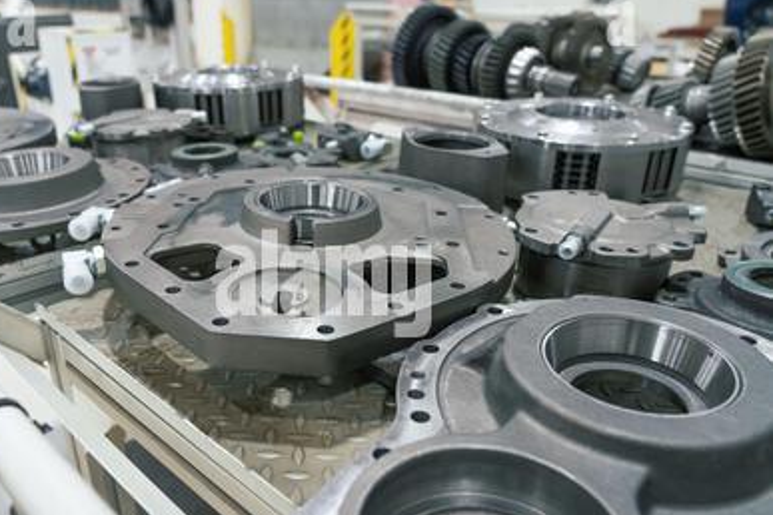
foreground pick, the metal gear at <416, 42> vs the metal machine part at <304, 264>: The metal machine part
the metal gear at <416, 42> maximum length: 0.2 m
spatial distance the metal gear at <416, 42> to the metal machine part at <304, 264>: 1.3 m
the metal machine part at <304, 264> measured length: 0.4 m
